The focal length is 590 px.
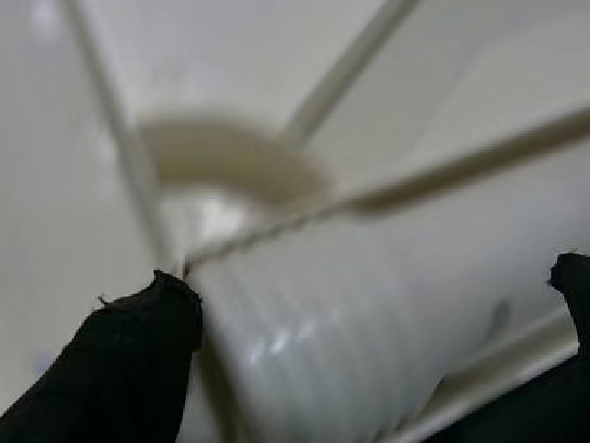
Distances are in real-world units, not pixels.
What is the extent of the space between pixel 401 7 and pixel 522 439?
0.15 metres

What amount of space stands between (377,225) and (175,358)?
0.164 feet

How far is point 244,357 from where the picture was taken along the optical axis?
0.10 meters

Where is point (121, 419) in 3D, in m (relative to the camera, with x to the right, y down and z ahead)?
(-0.021, 0.024, 0.074)

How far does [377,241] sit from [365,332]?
1.9cm

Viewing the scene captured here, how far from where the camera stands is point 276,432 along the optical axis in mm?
104

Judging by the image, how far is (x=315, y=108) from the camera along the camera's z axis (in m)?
0.18

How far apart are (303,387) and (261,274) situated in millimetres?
22

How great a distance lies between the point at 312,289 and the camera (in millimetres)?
110

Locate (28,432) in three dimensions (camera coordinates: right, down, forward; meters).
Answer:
(-0.028, 0.022, 0.065)

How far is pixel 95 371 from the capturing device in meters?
0.07

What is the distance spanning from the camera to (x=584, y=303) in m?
0.09

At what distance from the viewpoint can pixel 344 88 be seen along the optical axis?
0.613 ft

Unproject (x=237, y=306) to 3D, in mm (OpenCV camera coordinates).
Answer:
(-10, 15, 106)

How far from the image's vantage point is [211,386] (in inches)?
4.40

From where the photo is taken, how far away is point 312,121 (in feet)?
0.60

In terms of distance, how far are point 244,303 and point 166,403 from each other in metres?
0.02
